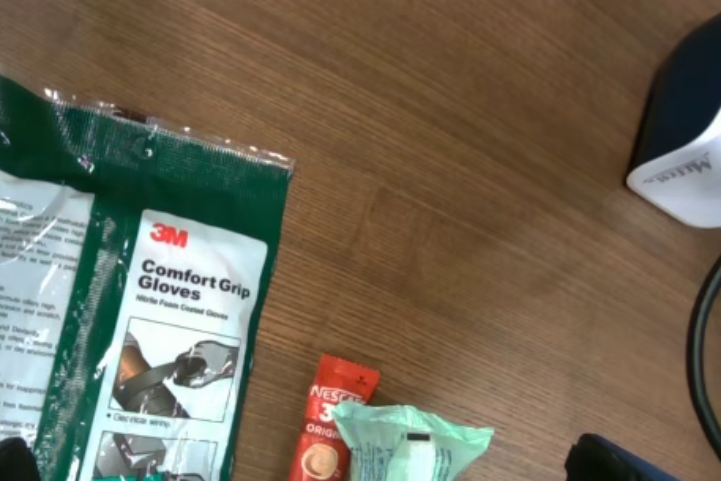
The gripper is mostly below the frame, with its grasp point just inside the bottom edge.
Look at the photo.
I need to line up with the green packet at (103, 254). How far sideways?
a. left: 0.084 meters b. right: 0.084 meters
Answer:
a
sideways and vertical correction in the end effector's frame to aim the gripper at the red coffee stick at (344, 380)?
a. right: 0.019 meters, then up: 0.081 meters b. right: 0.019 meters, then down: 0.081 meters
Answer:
b
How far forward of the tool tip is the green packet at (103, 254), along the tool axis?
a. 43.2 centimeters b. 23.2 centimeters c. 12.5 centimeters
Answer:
c
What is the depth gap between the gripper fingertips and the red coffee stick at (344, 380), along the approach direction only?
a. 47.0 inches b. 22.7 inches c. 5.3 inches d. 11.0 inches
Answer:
c
